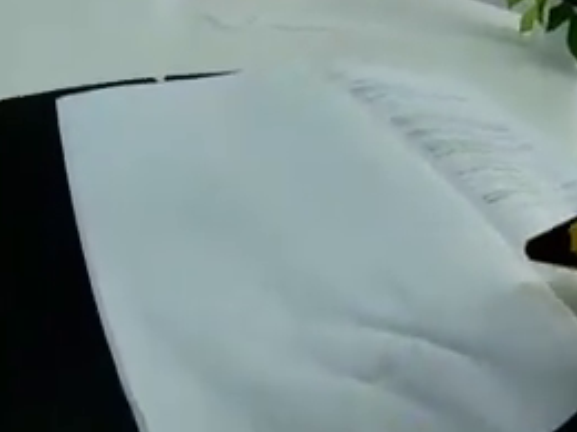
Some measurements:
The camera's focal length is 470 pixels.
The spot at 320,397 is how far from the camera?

0.138 meters

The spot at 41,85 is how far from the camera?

0.289 meters

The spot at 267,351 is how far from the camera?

0.150 meters

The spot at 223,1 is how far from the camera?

0.553 meters

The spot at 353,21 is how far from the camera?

0.582 meters

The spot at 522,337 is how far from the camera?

0.169 meters

